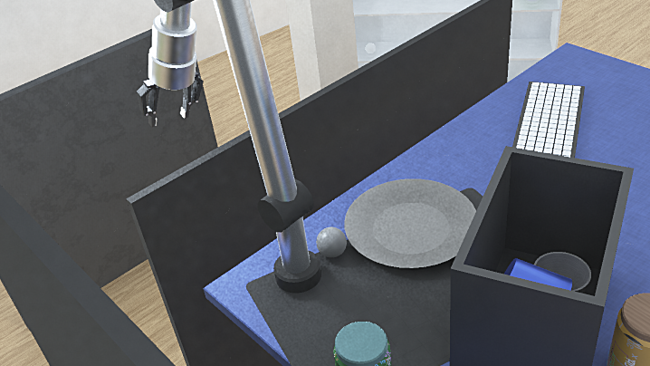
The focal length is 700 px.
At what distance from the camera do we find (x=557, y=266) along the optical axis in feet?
3.78

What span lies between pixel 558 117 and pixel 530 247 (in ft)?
1.43

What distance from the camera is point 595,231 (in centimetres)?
116.3

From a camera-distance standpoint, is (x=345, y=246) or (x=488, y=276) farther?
(x=345, y=246)

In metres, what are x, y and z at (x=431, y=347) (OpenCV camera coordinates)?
(0.171, 0.264, 1.121)

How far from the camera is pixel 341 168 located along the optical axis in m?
1.72

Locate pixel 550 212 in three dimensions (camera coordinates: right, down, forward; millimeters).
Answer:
(383, 50, 1179)

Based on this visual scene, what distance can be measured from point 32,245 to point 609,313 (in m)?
0.90

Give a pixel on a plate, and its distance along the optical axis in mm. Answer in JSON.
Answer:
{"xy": [409, 223], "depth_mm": 1351}

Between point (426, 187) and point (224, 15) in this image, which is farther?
point (426, 187)

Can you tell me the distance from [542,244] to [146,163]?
5.198 feet

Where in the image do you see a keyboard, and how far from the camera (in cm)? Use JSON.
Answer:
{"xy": [550, 119], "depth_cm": 155.4}

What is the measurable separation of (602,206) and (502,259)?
0.678ft

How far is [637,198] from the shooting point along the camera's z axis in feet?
4.41

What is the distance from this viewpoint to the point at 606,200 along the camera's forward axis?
1117 mm

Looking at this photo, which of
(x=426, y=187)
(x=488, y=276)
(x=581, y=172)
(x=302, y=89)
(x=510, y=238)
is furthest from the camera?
(x=302, y=89)

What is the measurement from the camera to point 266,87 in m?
1.03

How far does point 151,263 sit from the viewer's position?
4.688ft

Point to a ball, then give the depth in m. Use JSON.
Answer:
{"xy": [331, 242], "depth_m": 1.269}

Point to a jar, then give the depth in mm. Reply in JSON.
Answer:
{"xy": [363, 362], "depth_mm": 993}

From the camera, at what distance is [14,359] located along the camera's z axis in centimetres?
231.7
